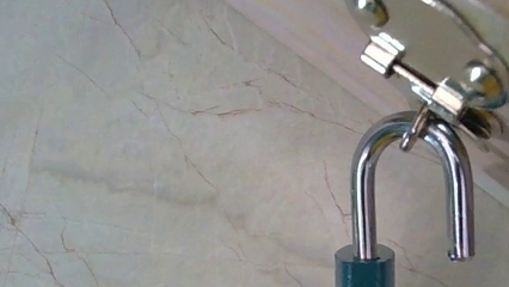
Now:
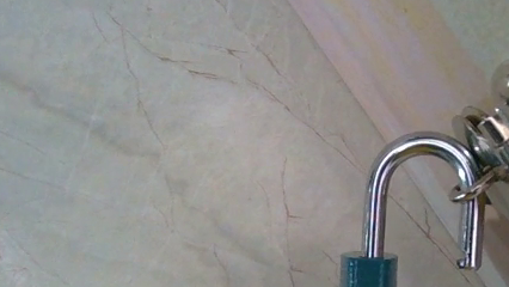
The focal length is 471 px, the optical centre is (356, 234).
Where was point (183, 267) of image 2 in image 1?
out of view
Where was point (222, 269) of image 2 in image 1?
[298, 284]
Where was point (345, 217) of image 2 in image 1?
[398, 198]
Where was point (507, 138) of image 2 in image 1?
moved
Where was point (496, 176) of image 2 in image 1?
moved
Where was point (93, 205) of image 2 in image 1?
[176, 259]
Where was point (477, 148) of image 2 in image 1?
moved
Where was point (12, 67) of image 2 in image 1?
[87, 167]
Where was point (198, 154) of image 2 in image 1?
[247, 186]
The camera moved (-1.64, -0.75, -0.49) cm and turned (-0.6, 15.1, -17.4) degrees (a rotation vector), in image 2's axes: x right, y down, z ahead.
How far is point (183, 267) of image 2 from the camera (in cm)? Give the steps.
Match in image 1: out of view, so can't triangulate
Depth by eye ≈ 12.6 cm
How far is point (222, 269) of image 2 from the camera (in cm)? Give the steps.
Match in image 1: (298, 284)
Lens distortion: small
Without the rotation = (298, 284) rotated by (0.6, -15.1, 17.4) degrees = (154, 242)
Parallax in x = 154 - 222 = -68 px
Pixels from centre = 154 - 356 = -202 px
Depth = (focal length * move right - pixels from centre * move ahead) / parallax = (471 * (-1.64) - (-202) * (-0.49)) / (-68) = (-772.44 - 98.98) / (-68) = -871.42 / (-68) = 12.8 cm
